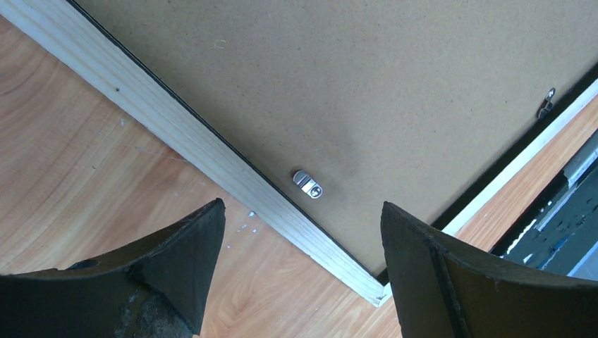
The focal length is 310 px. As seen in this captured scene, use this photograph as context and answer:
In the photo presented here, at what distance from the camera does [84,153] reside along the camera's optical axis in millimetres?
142

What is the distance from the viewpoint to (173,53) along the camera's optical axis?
4.99 inches

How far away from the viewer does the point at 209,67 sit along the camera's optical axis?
13.3cm

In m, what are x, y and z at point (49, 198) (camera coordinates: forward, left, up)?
(0.143, 0.121, -0.013)

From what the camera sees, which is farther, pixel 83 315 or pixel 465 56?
pixel 465 56

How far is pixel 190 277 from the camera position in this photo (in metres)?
0.103

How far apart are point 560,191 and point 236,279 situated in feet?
1.008

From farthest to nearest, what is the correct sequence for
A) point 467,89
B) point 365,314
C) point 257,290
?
point 365,314 → point 257,290 → point 467,89

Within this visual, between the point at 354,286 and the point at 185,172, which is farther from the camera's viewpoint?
the point at 354,286

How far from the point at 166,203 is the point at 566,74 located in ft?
0.895

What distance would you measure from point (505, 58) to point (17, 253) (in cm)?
28.5

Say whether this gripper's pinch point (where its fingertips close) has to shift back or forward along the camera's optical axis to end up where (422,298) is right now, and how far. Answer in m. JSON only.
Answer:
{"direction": "back", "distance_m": 0.053}

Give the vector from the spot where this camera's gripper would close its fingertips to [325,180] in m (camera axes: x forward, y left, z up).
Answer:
(0.025, -0.013, 0.012)

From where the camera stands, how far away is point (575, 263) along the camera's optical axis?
33.7cm

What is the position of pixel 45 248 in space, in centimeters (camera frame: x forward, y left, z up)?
(15.0, 12.9, -3.8)

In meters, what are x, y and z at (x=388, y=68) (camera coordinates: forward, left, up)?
(0.159, -0.044, 0.054)

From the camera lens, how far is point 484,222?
0.859 ft

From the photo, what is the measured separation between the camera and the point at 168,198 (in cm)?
16.3

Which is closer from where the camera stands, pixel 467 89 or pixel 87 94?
pixel 87 94

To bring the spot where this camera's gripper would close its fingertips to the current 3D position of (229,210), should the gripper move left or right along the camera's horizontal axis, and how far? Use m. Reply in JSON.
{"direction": "left", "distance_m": 0.042}

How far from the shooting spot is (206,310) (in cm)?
19.5

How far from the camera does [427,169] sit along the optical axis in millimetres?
198

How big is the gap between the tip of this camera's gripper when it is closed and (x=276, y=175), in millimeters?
25

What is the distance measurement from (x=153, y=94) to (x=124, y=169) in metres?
0.047

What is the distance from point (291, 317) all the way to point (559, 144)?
10.57 inches

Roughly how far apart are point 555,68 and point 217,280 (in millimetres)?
262

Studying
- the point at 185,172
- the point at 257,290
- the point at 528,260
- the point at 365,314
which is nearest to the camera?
the point at 185,172
